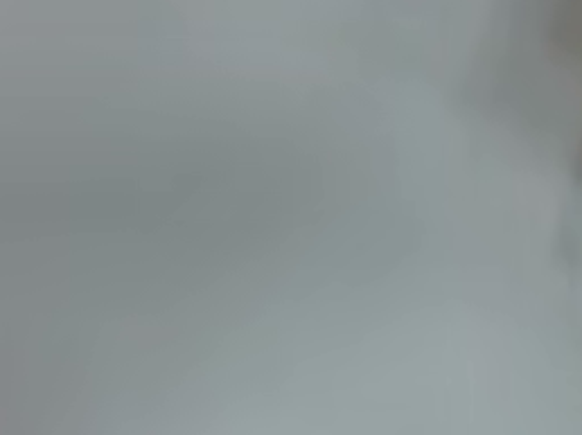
[INFO] distance from camera to pixel column 267, row 237 (inches): 15.6
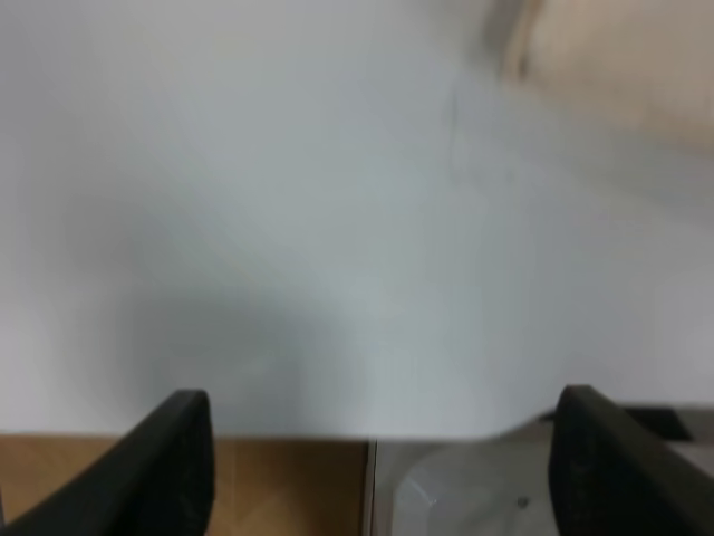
[INFO] distance from camera to pixel column 639, row 194 (inches): 13.4
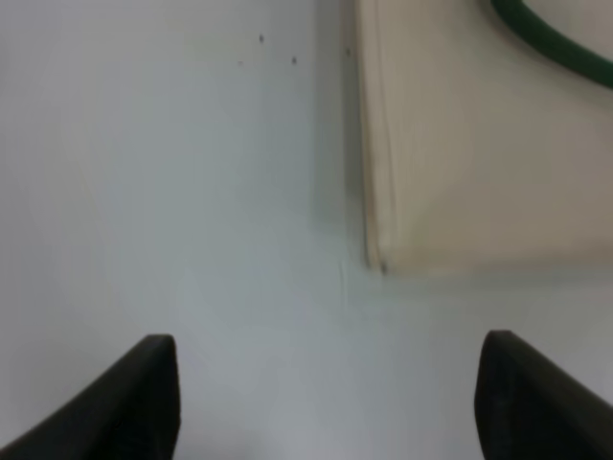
[INFO] distance from camera to pixel column 138, row 210 (inches): 14.4
